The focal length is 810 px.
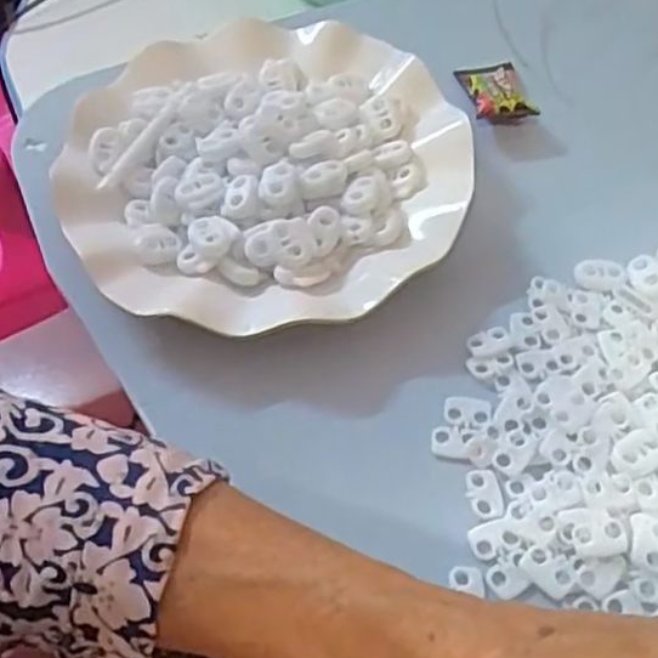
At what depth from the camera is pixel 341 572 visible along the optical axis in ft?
0.766

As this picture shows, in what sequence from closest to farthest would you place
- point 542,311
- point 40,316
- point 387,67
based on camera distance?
point 542,311, point 387,67, point 40,316

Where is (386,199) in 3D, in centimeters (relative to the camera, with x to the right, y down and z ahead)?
(2.6, -5.7, 35.7)

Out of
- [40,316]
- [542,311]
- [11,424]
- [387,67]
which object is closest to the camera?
[11,424]

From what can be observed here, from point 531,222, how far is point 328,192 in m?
0.095

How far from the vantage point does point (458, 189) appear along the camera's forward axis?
0.355 m

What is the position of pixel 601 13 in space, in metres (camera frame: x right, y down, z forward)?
(0.153, -0.177, 0.444)

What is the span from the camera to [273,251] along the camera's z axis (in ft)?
1.092

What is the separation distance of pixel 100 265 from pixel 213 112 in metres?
0.098

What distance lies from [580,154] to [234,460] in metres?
0.227

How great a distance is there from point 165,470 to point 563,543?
13.8cm

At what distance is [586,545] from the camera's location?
0.281 meters

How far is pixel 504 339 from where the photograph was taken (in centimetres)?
33.3

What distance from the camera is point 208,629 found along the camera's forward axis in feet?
0.794

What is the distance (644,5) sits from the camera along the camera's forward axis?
44.7cm

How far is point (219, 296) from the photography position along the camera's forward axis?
33.0 cm

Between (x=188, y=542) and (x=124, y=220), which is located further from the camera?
(x=124, y=220)

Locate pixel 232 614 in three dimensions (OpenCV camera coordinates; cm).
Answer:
(-2.8, 8.2, 23.8)

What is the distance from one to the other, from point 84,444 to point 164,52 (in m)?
0.223

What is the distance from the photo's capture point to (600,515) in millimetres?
285

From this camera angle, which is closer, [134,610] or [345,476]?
[134,610]

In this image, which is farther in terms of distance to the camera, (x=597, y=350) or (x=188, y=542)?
(x=597, y=350)

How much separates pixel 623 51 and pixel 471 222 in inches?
6.57
